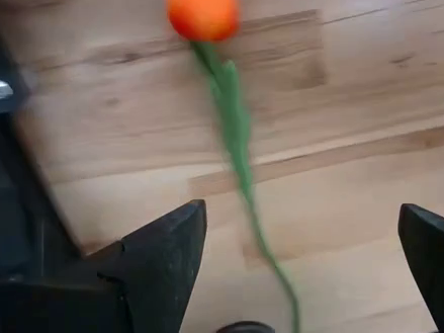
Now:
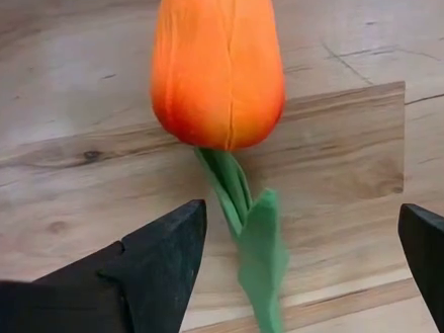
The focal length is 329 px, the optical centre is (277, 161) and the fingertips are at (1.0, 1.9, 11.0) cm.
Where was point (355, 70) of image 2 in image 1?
[285, 2]
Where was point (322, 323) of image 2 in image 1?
[278, 179]
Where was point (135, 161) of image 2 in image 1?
[157, 59]
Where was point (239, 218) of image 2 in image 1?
[218, 93]
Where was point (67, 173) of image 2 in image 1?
[116, 67]
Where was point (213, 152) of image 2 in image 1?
[201, 48]
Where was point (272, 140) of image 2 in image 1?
[237, 46]
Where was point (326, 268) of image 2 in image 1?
[278, 137]
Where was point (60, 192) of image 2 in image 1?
[113, 80]
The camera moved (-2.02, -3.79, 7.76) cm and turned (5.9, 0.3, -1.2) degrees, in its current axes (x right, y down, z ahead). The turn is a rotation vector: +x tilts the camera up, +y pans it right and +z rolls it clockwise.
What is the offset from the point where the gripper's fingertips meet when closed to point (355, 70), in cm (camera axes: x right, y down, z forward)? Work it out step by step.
Same point in image 1: (285, 2)
Lens distortion: small
Without the rotation = (285, 2) rotated by (-5.9, -0.3, 1.2) degrees = (286, 42)
Disparity in x = 286 - 355 = -69 px
Pixels from centre = 286 - 277 = 9 px
Depth = (focal length × move right - pixels from centre × move ahead) / disparity = (329 × (-2.02) - 9 × 7.76) / (-69) = (-664.58 - 69.84) / (-69) = -734.42 / (-69) = 10.6 cm
Right of the camera = (x - centre x) × depth / focal length = (355 - 277) × 10.6 / 329 = 2.5 cm
Down from the camera = (y - centre y) × depth / focal length = (70 - 161) × 10.6 / 329 = -2.9 cm
Offset = (right, down, depth) - fingertips = (2.5, -2.9, 10.6) - (1.0, 1.9, 11.0) = (1.5, -4.8, -0.4) cm
Would the fingertips close on that exact spot? no
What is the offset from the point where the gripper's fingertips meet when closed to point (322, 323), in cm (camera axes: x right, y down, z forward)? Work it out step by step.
Same point in image 1: (278, 179)
Lens distortion: small
Without the rotation = (278, 179) rotated by (-5.9, -0.3, 1.2) degrees = (276, 213)
Disparity in y = 213 - 323 = -110 px
Pixels from centre = 213 - 161 = 52 px
Depth = (focal length × move down - pixels from centre × move ahead) / disparity = (329 × (-3.79) - 52 × 7.76) / (-110) = (-1246.91 - 403.52) / (-110) = -1650.43 / (-110) = 15.0 cm
Right of the camera = (x - centre x) × depth / focal length = (322 - 277) × 15.0 / 329 = 2.1 cm
Down from the camera = (y - centre y) × depth / focal length = (323 - 161) × 15.0 / 329 = 7.4 cm
Offset = (right, down, depth) - fingertips = (2.1, 7.4, 15.0) - (1.0, 1.9, 11.0) = (1.1, 5.5, 4.0) cm
Would the fingertips close on that exact spot? no
